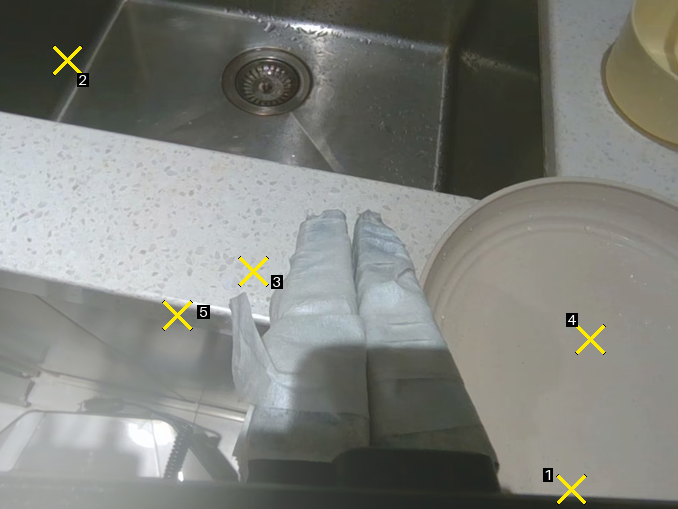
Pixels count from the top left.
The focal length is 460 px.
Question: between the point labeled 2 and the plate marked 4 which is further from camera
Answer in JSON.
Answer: {"answer": "point labeled 2"}

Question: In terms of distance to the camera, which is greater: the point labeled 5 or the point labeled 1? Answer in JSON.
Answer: {"answer": "point labeled 5"}

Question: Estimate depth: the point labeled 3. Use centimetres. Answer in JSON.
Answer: {"answer_cm": 24.2}

